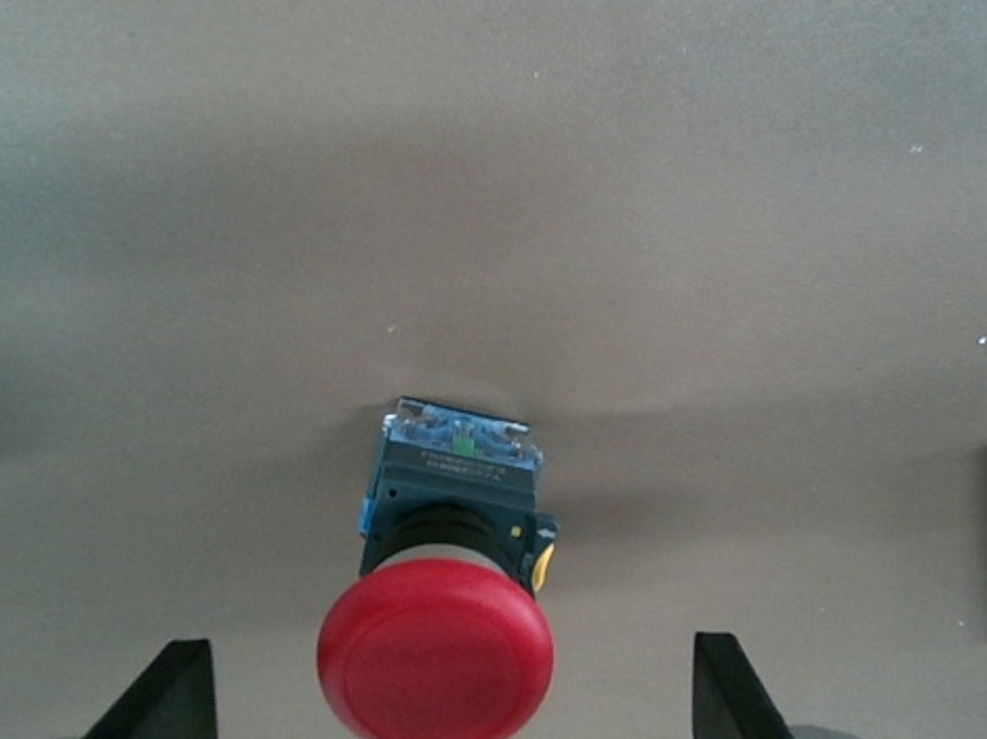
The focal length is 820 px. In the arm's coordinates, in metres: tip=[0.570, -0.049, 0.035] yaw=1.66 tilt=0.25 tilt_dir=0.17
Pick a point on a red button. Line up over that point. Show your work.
Red button: at (434, 653)
Going straight down, the gripper lands at: (458, 656)
Gap right in the image: about -0.002 m
Gap up in the image: about 0.025 m
Image right, in the arm's axes = (cos(yaw), sin(yaw)) = (cos(1.66), sin(1.66)) = (-0.089, 0.996)
Image up, in the arm's axes = (-sin(yaw), cos(yaw)) = (-0.996, -0.089)
Move = gap right * image right + gap up * image up = -0.002 * (-0.089, 0.996) + 0.025 * (-0.996, -0.089) = (-0.025, -0.004) m
New position = tip + move = (0.570, -0.049) + (-0.025, -0.004) = (0.545, -0.053) m
Length of the move = sqrt((-0.025)^2 + (-0.004)^2) = 0.025 m
Lined up already (within 0.02 m)? 0.025 >= 0.02, so no
